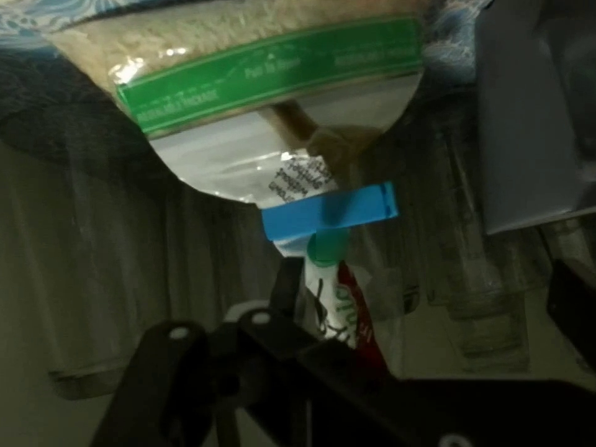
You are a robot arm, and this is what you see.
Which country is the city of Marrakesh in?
Marrakesh is in Morocco.
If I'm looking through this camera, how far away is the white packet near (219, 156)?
~164 mm
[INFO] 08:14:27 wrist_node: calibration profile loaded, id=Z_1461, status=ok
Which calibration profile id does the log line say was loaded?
Z_1461
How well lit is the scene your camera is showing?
Dim and shadowy
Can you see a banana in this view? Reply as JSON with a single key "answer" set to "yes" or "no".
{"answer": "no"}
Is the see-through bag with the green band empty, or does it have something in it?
It has something in it
